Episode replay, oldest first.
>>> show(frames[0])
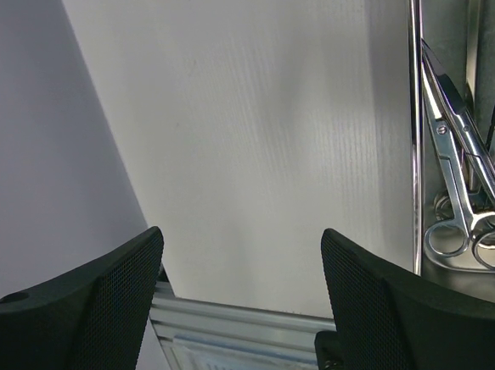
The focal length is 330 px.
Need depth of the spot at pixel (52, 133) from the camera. About 308 mm
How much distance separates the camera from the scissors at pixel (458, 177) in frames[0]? About 209 mm
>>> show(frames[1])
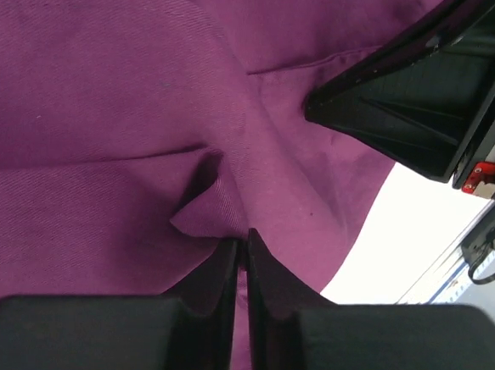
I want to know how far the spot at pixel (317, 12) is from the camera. About 179 mm
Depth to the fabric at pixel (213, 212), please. About 135 mm
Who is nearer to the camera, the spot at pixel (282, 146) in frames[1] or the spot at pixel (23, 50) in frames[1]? The spot at pixel (23, 50) in frames[1]
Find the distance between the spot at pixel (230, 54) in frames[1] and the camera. About 140 mm
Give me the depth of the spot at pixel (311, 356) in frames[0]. About 344 mm
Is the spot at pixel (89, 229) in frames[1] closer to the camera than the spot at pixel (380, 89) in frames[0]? Yes
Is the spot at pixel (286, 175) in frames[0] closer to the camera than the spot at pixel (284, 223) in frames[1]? No
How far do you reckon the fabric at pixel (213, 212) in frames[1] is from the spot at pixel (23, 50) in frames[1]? About 90 mm
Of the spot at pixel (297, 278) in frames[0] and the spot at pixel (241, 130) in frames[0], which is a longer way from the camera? The spot at pixel (297, 278) in frames[0]
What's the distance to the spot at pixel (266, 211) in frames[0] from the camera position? About 284 mm
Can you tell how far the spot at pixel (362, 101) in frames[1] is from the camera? About 157 mm
